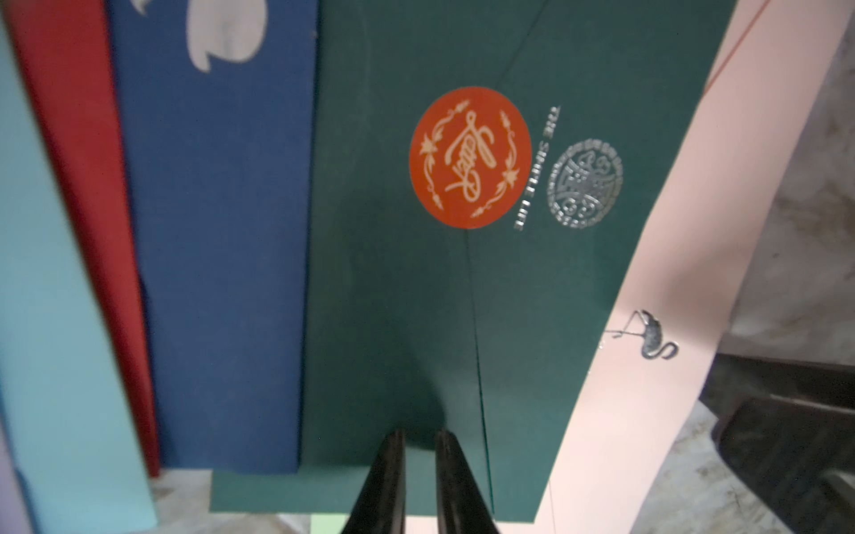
Scanning the photo from left to right, which object comes up first: the dark green envelope or the silver stamp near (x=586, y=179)?
The dark green envelope
If a spotlight sweeping sideways lit the dark green envelope first and then the silver stamp, which way was it moving, left or right?
Right
If the photo were read like a map with north at the top, which of the silver stamp or the dark green envelope would be further south?
The dark green envelope
